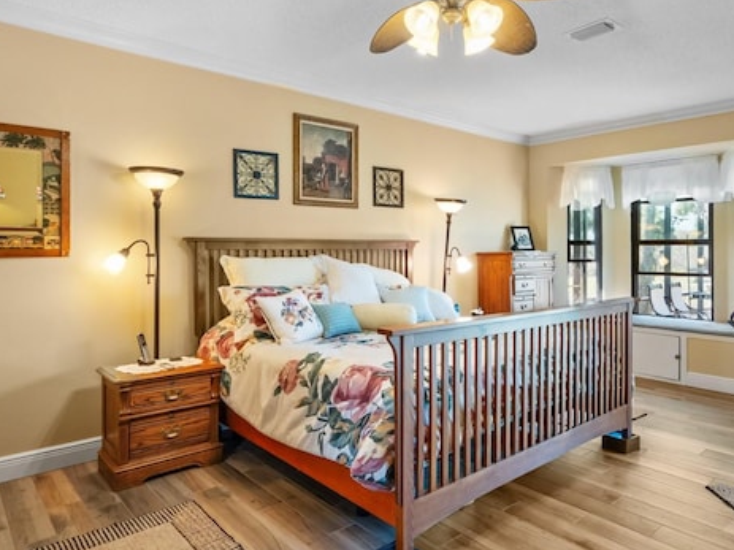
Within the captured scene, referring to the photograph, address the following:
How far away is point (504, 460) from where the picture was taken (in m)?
2.44

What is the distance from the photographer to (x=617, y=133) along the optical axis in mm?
5053

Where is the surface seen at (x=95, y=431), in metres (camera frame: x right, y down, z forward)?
(-1.60, 0.93, 3.39)

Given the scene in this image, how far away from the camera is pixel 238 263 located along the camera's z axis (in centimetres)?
359

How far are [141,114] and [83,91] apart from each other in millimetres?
329

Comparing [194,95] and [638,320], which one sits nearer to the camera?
[194,95]

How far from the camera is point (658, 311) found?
5.51 m

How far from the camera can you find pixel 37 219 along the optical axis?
309cm

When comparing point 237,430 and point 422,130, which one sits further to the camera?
point 422,130

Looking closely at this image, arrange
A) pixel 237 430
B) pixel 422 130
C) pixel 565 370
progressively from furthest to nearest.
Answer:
pixel 422 130, pixel 237 430, pixel 565 370

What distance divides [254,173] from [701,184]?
4.22m

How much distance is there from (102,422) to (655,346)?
4600 millimetres

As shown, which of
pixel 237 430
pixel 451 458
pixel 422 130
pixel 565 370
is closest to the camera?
pixel 451 458

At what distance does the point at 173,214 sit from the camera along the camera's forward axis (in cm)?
356

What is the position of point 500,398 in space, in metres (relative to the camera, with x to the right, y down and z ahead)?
(0.61, 0.56, 2.40)

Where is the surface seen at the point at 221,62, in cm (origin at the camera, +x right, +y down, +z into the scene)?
(-98, -145, 366)

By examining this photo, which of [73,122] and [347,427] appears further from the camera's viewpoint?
[73,122]

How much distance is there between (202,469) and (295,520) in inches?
33.6

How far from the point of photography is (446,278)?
5.18 metres

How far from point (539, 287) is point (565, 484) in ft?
9.64

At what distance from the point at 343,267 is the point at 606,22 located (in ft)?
7.45

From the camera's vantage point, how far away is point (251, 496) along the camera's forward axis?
2823 mm

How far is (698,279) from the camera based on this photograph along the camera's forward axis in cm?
522
